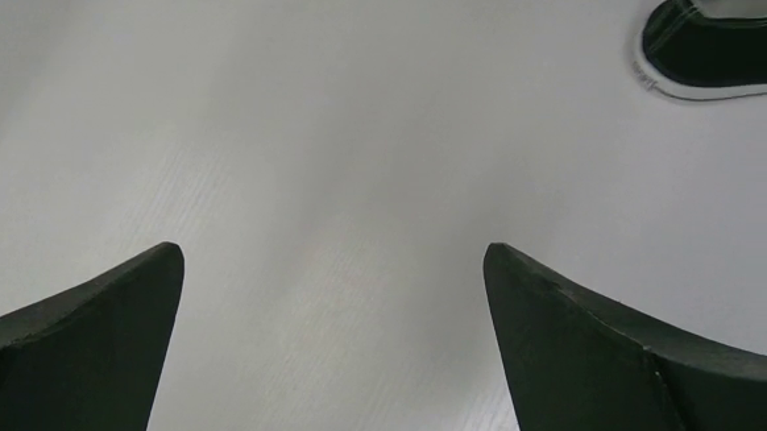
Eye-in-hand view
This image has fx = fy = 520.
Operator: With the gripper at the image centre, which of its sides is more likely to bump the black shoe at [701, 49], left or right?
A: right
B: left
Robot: A: right
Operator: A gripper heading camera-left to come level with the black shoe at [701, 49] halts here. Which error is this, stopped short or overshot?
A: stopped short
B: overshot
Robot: B: overshot
